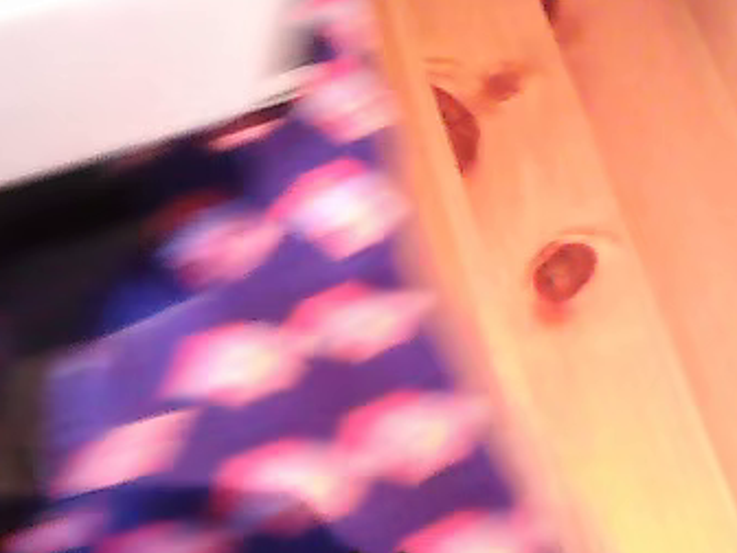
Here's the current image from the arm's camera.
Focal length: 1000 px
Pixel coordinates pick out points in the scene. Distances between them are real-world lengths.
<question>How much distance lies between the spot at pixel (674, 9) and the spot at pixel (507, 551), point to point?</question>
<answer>Approximately 8 inches</answer>
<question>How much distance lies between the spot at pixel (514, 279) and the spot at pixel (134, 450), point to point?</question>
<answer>Approximately 5 inches</answer>
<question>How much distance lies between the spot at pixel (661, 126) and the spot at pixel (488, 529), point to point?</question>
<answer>Approximately 6 inches</answer>
